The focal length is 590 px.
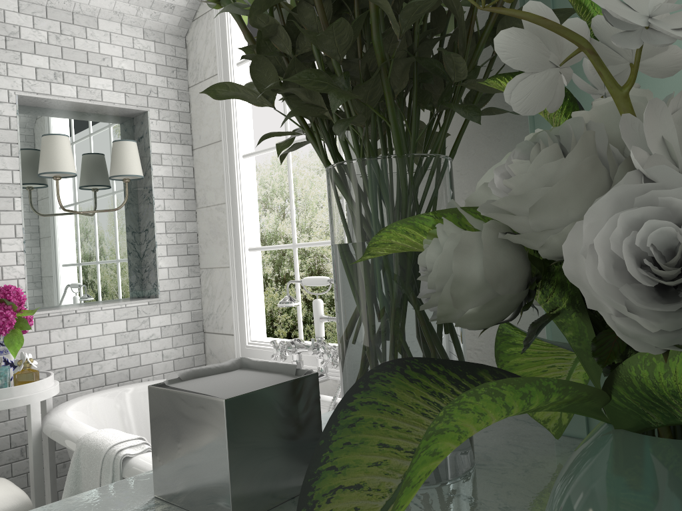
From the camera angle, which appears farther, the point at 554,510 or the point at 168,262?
the point at 168,262

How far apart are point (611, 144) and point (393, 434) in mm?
221

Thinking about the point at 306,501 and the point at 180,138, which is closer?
the point at 306,501

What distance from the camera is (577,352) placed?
0.40 meters

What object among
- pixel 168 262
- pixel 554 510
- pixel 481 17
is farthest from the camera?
pixel 168 262

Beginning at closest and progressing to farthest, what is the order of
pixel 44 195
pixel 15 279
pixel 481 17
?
pixel 481 17, pixel 15 279, pixel 44 195

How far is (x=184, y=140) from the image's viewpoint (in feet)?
11.7

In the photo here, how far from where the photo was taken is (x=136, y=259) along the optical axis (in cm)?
351

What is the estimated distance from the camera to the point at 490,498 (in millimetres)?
506

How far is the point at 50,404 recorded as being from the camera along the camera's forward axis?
2.69 m

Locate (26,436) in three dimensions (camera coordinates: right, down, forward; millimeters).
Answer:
(-1521, 999, 2859)

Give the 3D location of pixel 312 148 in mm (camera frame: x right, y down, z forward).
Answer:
(-513, -1454, 10457)

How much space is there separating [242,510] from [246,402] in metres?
0.09

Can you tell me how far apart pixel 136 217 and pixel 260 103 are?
312 centimetres

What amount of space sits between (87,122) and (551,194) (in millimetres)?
3475

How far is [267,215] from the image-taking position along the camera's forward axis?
11.4m

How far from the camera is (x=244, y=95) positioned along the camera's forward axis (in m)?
0.61

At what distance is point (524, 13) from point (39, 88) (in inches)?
127

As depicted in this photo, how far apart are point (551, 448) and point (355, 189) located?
1.12 feet

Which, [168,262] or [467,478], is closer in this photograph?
[467,478]

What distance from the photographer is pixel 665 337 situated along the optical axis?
0.27 m

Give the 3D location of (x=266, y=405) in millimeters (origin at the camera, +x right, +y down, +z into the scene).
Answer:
(-66, 154, 519)

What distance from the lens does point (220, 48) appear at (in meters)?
3.36
